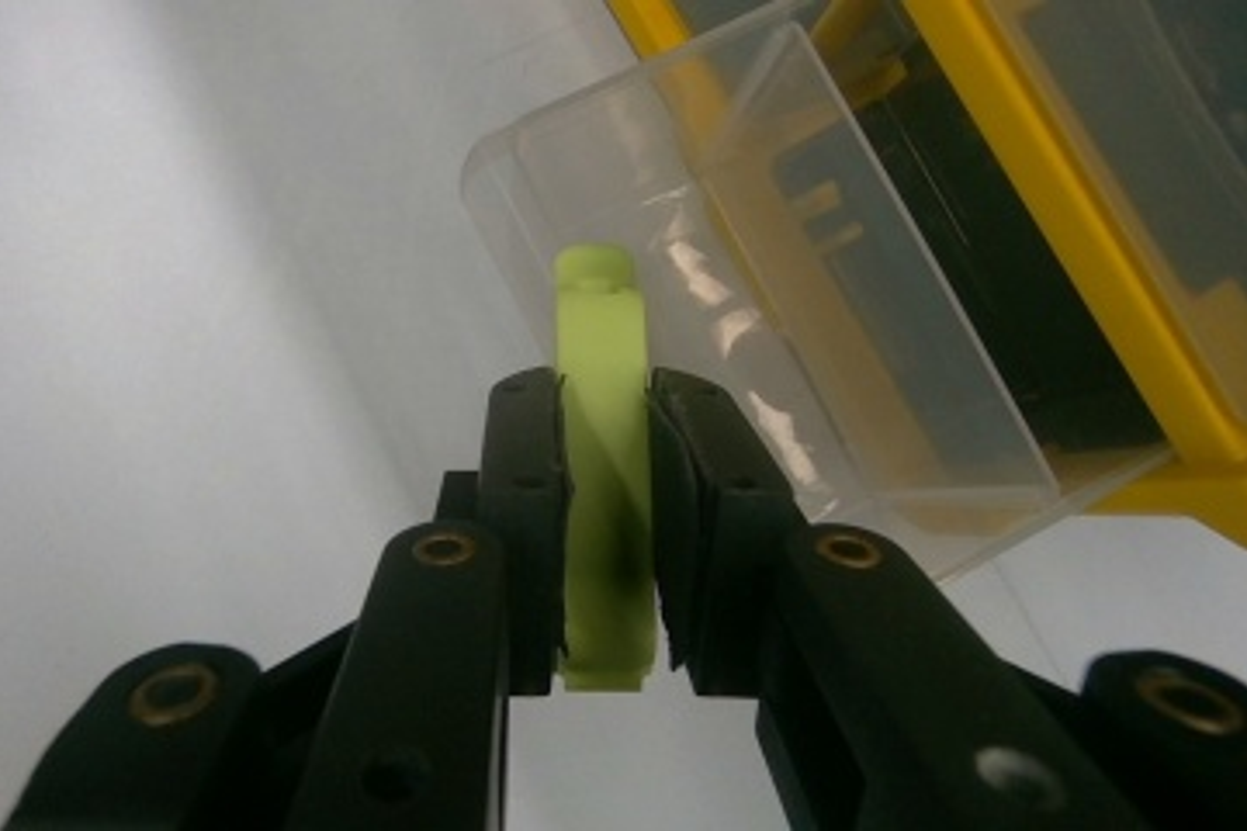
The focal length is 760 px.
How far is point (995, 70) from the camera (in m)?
0.139
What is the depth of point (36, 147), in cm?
23.9
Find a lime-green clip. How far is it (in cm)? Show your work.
Position in the image: (600, 313)
Opposite edges: (601, 247), (608, 686)
Size in the image = sqrt((608 - 601)**2 + (686 - 247)**2) = 439 px
Physical size ~ 5.7 cm
Distance from the camera = focal length * physical size / size in the image = 760 * 5.7 / 439 = 9.9 cm
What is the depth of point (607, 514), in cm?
9.4
